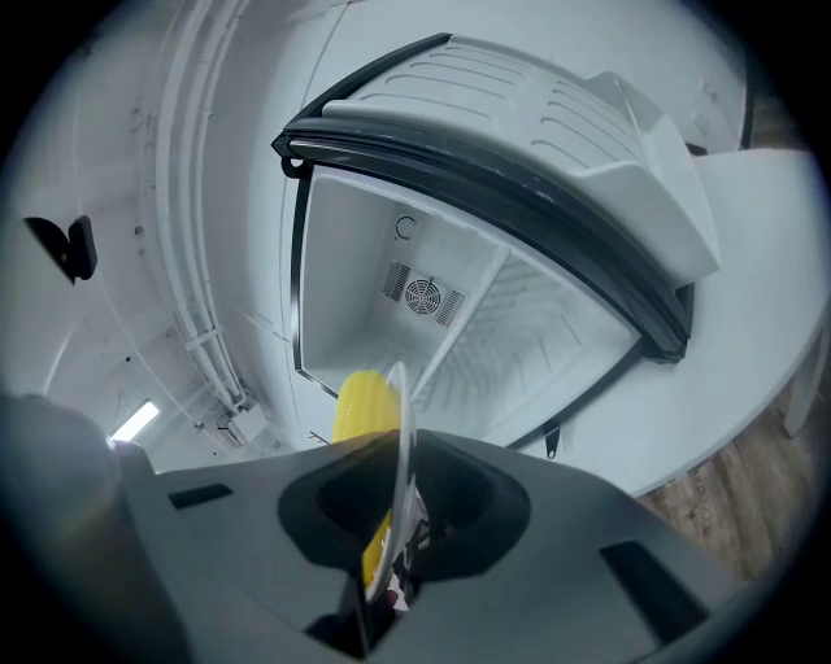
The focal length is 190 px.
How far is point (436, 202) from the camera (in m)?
0.160
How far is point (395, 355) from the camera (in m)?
0.508
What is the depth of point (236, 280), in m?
1.398
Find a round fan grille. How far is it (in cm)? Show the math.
Location: (422, 296)
Endpoints: (405, 296), (439, 296)
Span in pixels = 439 − 405 = 34 px
Actual span ≈ 7.7 cm
Depth = focal length × actual span ÷ span in pixels = 190 × 7.7 ÷ 34 = 43.0 cm
